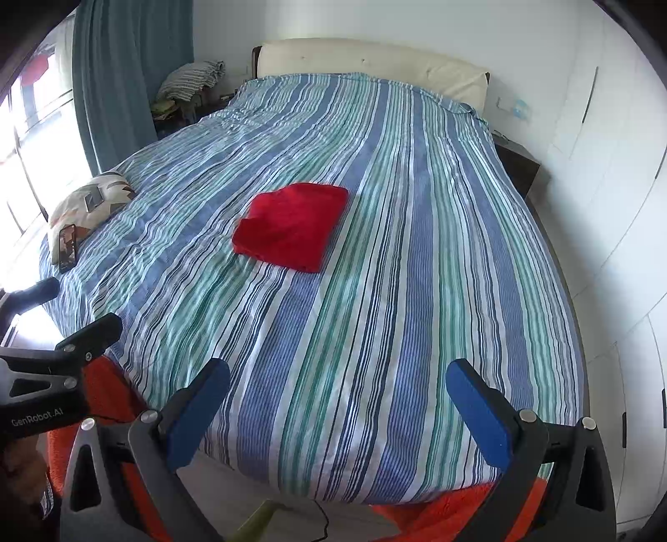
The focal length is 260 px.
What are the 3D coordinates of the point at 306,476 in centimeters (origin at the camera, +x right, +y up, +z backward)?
(-4.1, -26.6, -28.7)

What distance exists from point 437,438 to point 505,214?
63.2cm

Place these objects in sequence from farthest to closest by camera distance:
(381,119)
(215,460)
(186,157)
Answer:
1. (381,119)
2. (186,157)
3. (215,460)

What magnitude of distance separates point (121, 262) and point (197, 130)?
1038mm

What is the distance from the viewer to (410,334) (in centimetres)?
39.1

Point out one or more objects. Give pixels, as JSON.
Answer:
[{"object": "teal curtain", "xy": [121, 70]}]

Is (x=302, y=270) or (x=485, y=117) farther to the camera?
(x=485, y=117)

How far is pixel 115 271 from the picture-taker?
43.7 centimetres

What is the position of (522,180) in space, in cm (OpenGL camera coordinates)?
(125.5, 71.5, -127.3)

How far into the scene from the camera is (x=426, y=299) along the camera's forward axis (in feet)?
1.42

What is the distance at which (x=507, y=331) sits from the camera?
0.39 m

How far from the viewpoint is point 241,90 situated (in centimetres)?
144.1

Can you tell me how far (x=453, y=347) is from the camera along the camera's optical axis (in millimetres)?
379

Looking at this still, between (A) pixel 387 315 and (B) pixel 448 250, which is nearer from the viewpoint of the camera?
(A) pixel 387 315

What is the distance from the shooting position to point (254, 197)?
1.983ft

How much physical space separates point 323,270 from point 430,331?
0.21 m

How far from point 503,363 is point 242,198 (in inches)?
26.90

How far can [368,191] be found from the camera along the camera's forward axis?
626 mm
